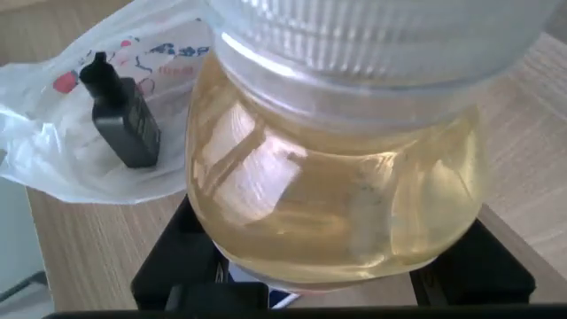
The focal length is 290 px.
1. Compare the depth of the spot at [36, 44] and the spot at [36, 112]. Which is farther? Answer in a sentence.
The spot at [36, 44] is more distant.
2. I'd like the distance from the camera to the spot at [197, 50]. Answer in a sentence.
I'd estimate 40.7cm.
3. camera to the spot at [59, 238] distance pls
Tell me briefly.
31.1cm from the camera.
4. what depth is the spot at [55, 142] at
Tell me briefly.
28.0cm or so.
